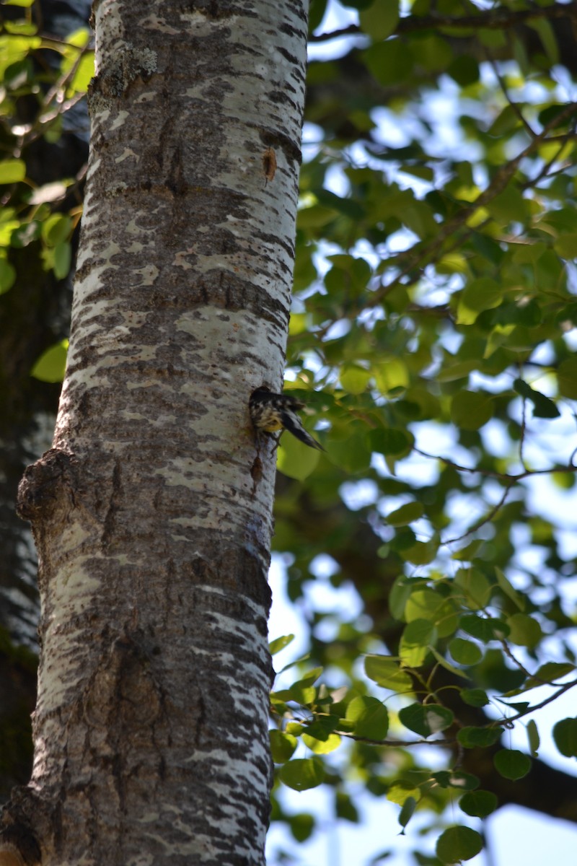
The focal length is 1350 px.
How far is the woodpecker from where the picture was taken?
[1] 2.46 m [2] 1.28 m
[2]
How far is the knot on tree trunk @ (44, 485) from where the picture was taken?
[1] 1.26 m [2] 0.29 m [3] 0.60 m [4] 0.14 m
[1]
How far is point (251, 721) from where the picture was taken?
[1] 0.58 m [2] 0.13 m [3] 1.19 m [4] 0.28 m
[3]
